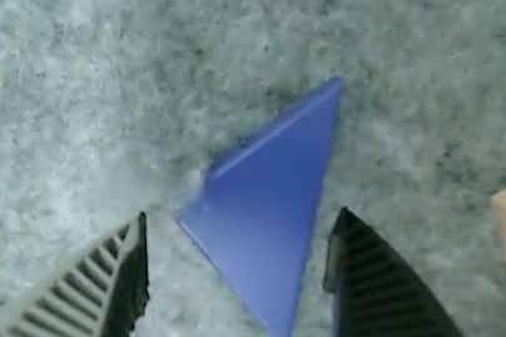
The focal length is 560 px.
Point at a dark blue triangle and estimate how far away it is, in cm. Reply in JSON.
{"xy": [267, 196], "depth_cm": 12.9}
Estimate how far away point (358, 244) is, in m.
0.113
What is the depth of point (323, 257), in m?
0.144
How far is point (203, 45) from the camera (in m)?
0.129
